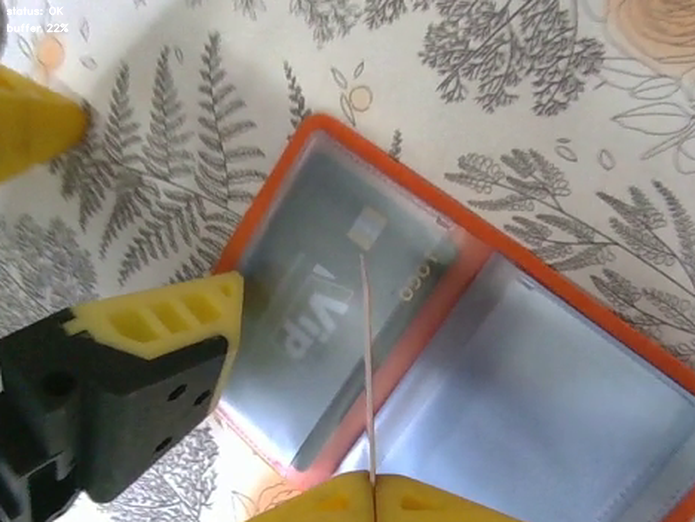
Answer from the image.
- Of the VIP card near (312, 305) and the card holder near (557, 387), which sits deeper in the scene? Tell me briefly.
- The VIP card is more distant.
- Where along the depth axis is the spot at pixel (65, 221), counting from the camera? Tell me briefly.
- That's 22.1cm.
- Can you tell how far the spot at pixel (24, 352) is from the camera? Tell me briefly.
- Around 11.8cm.
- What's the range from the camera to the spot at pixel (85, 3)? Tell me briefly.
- Roughly 21.3cm.
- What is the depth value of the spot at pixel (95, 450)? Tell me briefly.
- About 13.7cm.
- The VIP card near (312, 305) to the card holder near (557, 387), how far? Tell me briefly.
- roughly 7.4cm
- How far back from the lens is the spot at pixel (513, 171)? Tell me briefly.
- The depth is 16.0cm.
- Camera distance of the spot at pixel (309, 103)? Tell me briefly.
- The spot at pixel (309, 103) sits about 18.2cm away.
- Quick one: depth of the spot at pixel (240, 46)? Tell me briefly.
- About 19.0cm.
